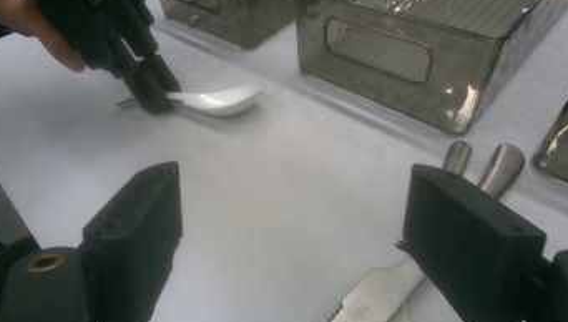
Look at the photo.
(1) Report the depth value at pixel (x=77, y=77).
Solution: 35.0 centimeters.
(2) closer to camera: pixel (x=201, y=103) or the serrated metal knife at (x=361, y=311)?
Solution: The serrated metal knife at (x=361, y=311).
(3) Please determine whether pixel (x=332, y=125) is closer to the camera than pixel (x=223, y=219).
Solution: Nope.
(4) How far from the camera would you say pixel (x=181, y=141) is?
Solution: 27.8 centimeters.
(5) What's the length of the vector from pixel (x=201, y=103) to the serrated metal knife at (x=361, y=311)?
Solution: 19.5 centimeters.
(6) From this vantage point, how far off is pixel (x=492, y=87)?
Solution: 25.3 centimeters.
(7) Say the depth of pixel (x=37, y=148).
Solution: 28.3 centimeters.
